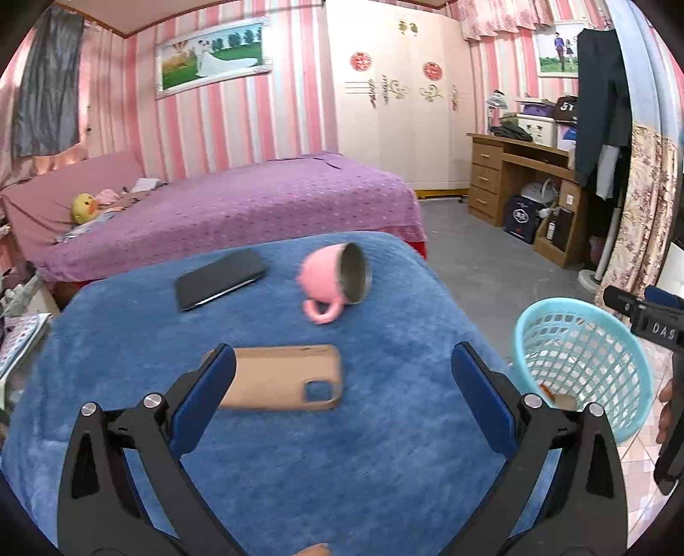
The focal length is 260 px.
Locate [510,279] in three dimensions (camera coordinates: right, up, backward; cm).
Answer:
(93.0, -3.7, -124.6)

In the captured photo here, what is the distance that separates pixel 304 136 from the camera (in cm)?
263.6

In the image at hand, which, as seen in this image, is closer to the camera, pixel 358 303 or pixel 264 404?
pixel 264 404

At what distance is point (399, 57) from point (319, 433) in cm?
282.7

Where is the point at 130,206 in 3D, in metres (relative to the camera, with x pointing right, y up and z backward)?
(-1.610, 0.498, -1.490)

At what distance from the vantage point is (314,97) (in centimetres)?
244.1

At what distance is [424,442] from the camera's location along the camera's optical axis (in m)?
0.175

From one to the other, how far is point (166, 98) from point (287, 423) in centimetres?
331.3

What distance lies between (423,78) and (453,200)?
1340 millimetres

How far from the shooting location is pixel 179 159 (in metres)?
2.373

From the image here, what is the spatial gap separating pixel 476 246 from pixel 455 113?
1.658 meters

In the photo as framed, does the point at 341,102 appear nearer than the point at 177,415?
No

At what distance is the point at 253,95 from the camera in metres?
2.271

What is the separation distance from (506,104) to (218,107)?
2.833 metres

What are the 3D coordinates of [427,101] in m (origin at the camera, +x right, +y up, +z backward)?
(0.853, 1.709, -2.142)

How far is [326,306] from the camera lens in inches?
13.49

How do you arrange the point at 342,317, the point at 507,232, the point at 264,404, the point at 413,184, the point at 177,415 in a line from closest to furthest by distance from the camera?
1. the point at 177,415
2. the point at 264,404
3. the point at 342,317
4. the point at 507,232
5. the point at 413,184

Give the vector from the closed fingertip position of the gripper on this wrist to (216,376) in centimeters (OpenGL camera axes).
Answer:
(-4.8, -0.5, 4.4)

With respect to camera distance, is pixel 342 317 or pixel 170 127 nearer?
pixel 342 317

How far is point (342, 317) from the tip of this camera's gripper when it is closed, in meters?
0.190

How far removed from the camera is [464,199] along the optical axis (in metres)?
2.556

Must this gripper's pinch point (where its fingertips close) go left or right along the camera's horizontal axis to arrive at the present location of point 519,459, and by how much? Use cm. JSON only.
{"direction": "right", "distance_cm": 4.3}

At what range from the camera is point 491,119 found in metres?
1.969

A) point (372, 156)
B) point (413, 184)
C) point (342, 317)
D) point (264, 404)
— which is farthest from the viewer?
point (413, 184)

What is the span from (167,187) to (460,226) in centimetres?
270.5

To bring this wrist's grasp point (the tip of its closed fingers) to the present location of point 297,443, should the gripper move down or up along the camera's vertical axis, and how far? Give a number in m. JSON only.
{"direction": "down", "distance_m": 0.108}

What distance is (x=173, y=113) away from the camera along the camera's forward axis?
2.087 metres
